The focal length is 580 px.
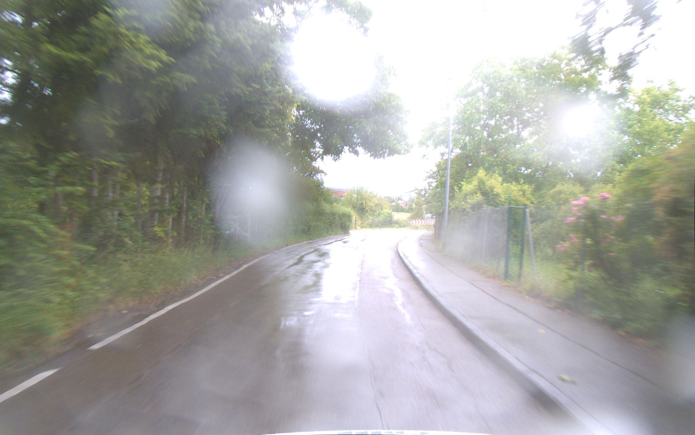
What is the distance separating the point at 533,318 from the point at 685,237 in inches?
96.2

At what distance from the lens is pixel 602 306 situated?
25.4ft

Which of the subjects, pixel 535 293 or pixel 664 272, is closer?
pixel 664 272

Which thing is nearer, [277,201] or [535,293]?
[535,293]

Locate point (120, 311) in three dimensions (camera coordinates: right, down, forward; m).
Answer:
(-3.27, 1.30, 8.21)

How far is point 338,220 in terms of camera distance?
4113cm

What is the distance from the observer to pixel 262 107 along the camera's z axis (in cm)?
1215

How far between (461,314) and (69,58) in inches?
232

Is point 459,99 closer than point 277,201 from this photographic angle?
No

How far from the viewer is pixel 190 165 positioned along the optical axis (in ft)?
47.6

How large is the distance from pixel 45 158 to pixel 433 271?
30.1 feet

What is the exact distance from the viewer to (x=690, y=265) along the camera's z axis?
5767 mm

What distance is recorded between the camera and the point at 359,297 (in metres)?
10.8

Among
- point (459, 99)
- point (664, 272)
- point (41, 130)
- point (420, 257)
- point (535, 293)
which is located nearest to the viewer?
point (664, 272)

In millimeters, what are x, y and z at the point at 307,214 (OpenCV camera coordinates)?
(-2298, 38, 29282)

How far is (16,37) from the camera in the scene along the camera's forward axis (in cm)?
649

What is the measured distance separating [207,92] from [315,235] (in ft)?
71.2

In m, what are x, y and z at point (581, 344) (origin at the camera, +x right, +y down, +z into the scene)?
(2.51, 1.36, 6.41)

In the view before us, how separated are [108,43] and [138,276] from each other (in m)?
3.53

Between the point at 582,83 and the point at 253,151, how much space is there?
54.0 ft

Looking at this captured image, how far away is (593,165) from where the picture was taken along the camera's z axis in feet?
69.3

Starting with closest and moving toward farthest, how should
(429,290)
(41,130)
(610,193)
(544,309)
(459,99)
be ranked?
1. (41,130)
2. (610,193)
3. (544,309)
4. (429,290)
5. (459,99)

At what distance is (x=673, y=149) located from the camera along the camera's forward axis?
252 inches
